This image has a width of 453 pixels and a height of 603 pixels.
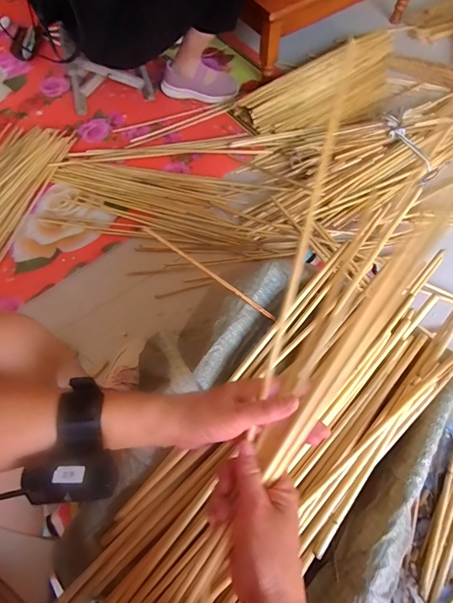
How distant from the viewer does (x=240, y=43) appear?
4.246 ft

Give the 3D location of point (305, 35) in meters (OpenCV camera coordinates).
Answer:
(0.279, -0.935, 1.171)

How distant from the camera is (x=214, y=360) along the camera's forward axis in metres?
0.51

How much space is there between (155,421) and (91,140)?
1044mm

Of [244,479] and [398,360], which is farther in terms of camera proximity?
[398,360]

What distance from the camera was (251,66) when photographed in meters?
1.21

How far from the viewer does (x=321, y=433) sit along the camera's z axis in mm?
437

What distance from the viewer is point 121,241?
3.050 ft

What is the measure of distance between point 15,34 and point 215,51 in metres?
0.76

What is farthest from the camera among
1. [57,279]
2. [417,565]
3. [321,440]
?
[57,279]

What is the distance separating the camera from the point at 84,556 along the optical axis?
1.369 ft

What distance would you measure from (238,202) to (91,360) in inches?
22.72

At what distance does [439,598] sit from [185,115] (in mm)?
1343

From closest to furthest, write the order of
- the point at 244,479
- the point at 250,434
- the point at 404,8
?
the point at 244,479, the point at 250,434, the point at 404,8

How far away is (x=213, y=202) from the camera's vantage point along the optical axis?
0.97 m

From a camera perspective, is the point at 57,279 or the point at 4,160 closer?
the point at 57,279

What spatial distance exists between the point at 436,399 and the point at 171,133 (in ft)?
3.38

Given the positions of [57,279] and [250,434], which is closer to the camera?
[250,434]

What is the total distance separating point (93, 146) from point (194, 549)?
1108 millimetres

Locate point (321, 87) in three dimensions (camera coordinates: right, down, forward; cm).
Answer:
(30.0, -67.5, 105.1)

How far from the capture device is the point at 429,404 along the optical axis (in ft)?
1.54

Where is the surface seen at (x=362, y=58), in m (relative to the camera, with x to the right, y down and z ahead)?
(0.464, -0.828, 1.136)

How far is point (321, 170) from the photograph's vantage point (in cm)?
93.8
